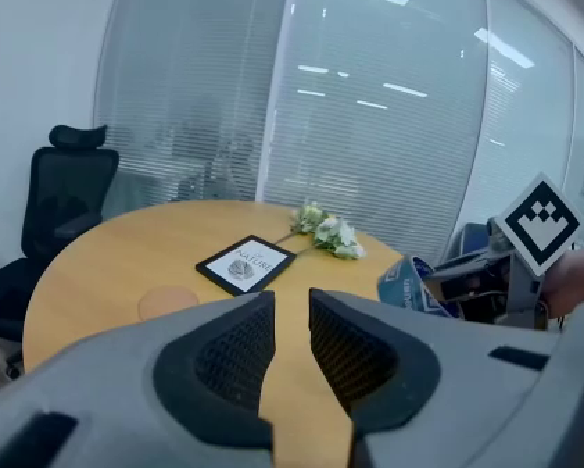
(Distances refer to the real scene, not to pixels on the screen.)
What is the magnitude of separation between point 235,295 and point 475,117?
4.363ft

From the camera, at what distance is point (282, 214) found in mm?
890

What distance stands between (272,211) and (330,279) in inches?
18.06

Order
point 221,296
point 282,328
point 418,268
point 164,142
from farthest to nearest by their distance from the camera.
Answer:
1. point 164,142
2. point 221,296
3. point 282,328
4. point 418,268

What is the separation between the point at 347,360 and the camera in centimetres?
7.9

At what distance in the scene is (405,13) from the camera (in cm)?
58.1

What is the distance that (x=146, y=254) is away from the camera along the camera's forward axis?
1.506 feet

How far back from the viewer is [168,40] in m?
0.667

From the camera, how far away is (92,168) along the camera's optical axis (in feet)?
2.492

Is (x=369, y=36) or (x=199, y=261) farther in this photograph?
(x=369, y=36)

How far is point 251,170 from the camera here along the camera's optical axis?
0.949m

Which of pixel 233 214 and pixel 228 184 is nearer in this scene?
pixel 233 214

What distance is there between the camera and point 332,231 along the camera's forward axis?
64.2 cm

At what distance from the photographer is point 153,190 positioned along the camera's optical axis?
1.015m

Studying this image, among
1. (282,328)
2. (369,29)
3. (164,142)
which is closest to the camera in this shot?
(282,328)

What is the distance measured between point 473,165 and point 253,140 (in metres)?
1.166

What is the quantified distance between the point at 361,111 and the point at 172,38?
1.018 metres

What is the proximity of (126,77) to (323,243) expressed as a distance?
1.306 meters

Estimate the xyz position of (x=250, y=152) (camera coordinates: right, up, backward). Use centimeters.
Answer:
(-19.6, 37.9, -91.3)

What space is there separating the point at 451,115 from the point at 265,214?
1.030 meters

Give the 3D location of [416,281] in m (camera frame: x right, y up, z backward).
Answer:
(0.108, -0.045, -0.173)

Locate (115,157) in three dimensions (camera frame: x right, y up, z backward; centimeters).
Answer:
(-89.0, 34.4, -81.1)

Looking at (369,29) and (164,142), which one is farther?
(164,142)
